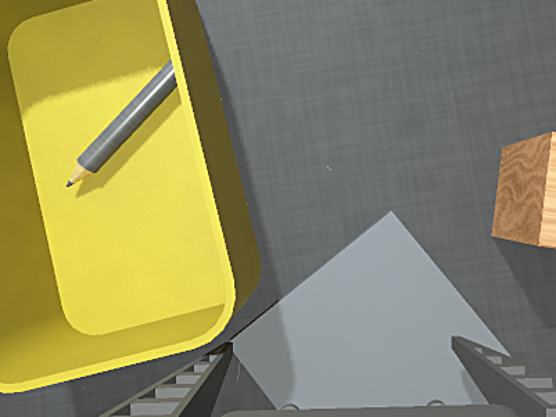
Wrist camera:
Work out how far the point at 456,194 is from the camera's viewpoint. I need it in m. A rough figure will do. 0.19 metres
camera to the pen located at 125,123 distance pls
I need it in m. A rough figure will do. 0.19 metres
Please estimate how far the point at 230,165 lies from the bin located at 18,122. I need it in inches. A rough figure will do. 5 inches
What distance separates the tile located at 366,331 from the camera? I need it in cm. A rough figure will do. 18 centimetres
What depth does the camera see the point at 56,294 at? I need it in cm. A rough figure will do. 21 centimetres
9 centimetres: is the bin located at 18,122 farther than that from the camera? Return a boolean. true
